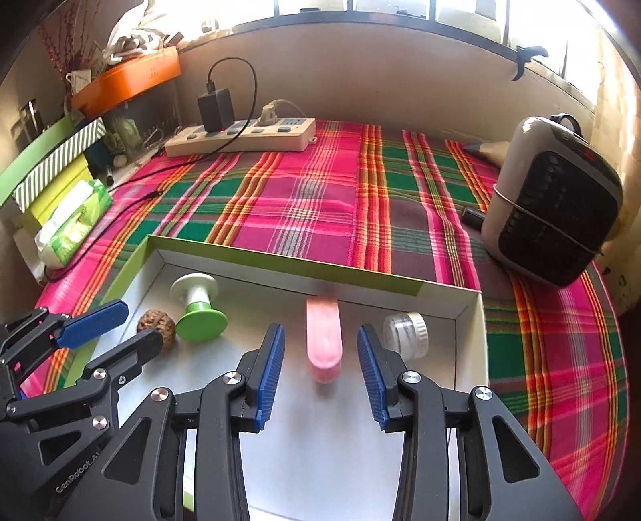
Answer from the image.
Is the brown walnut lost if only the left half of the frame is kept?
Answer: no
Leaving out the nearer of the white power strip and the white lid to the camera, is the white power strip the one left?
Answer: yes
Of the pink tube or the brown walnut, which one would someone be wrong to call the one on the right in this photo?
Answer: the brown walnut
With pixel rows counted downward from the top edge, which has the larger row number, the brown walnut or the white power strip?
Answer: the brown walnut
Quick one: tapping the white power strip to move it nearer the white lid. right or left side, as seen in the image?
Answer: left
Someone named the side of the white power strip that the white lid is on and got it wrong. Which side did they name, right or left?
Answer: left
